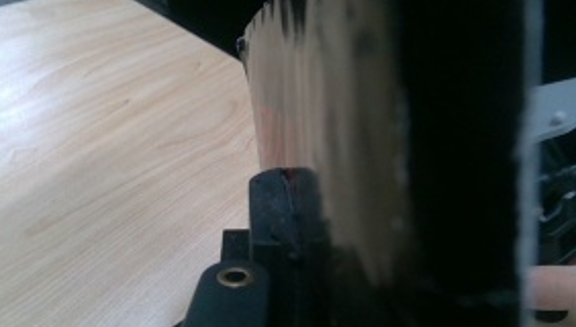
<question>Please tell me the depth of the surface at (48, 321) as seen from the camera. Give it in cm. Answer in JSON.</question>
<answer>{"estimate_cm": 21.8}</answer>
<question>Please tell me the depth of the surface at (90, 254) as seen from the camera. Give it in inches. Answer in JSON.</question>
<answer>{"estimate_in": 10.0}</answer>
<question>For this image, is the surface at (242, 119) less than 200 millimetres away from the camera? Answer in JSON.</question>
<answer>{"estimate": false}</answer>
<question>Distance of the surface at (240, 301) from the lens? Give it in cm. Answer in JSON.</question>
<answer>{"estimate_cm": 6.8}</answer>
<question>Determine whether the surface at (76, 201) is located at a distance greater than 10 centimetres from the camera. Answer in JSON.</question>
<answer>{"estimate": true}</answer>
